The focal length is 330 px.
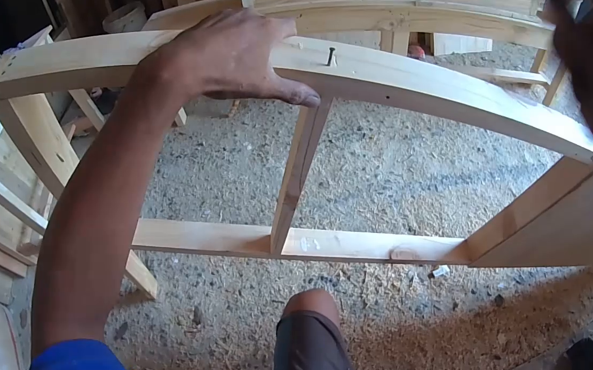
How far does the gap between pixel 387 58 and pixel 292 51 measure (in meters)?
0.10

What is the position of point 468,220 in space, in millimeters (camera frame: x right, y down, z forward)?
(623, 115, 1068)

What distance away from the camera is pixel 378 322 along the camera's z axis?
88.9 centimetres

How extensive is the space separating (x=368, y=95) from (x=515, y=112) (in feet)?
0.65

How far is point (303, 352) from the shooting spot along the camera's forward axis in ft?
1.90

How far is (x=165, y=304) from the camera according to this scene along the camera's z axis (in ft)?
3.31

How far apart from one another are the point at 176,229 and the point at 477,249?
2.298ft

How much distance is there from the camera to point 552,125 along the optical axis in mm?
353

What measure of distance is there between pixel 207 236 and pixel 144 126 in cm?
44.6

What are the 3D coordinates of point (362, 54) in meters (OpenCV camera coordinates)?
(0.068, -0.140, 0.323)

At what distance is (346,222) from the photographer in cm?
110.1

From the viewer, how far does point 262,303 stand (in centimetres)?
97.8

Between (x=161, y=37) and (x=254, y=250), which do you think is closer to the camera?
(x=161, y=37)

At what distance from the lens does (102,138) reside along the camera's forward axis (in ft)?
0.74

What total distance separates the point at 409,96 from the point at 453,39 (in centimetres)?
174.9

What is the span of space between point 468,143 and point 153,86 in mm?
1357

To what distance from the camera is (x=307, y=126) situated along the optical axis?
14.06 inches

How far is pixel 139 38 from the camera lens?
0.29m

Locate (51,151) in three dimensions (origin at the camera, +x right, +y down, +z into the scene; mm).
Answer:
(-362, -63, 385)
